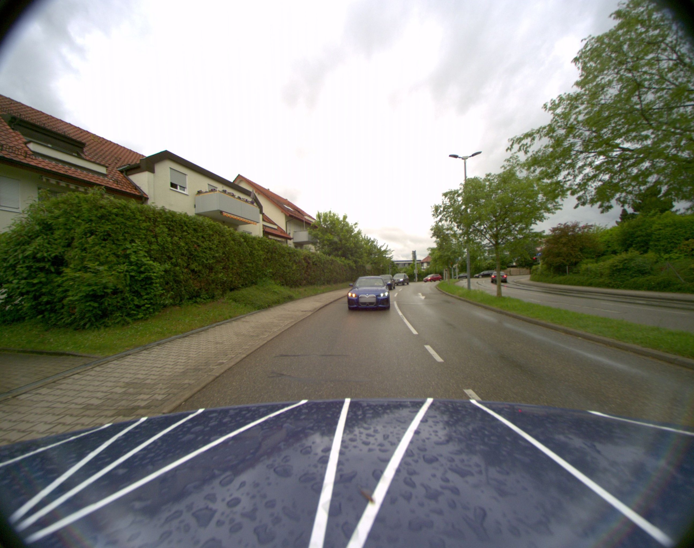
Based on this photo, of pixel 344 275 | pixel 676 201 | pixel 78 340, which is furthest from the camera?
pixel 344 275

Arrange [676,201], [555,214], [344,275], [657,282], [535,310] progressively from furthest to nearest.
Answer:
1. [344,275]
2. [657,282]
3. [555,214]
4. [535,310]
5. [676,201]

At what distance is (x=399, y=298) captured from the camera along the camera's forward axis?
1600cm

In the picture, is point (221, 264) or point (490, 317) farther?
point (221, 264)

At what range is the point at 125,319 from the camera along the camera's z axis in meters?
6.23

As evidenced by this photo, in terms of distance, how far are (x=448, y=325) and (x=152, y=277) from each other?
8608mm

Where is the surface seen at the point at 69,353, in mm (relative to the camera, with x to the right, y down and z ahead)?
(-5691, 1557, 4966)

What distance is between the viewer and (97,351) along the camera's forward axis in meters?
5.04

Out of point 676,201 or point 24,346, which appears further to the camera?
point 24,346

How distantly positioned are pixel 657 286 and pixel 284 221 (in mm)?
29973

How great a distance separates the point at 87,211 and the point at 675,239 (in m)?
29.2

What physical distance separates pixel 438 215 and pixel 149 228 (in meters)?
11.9

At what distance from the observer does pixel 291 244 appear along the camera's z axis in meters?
29.8

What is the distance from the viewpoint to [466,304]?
12228 mm

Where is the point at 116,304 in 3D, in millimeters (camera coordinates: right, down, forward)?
(-5569, 667, 5858)

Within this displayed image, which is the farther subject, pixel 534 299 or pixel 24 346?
pixel 534 299

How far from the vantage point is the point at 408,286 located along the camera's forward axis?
31102 millimetres

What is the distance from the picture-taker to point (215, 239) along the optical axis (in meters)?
9.51

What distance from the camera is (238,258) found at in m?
10.9

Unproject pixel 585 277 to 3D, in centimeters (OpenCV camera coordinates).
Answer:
(1922, 9, 1979)

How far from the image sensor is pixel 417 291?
21434 millimetres

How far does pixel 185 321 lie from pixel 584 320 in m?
11.8

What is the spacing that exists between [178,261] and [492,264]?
6520 cm
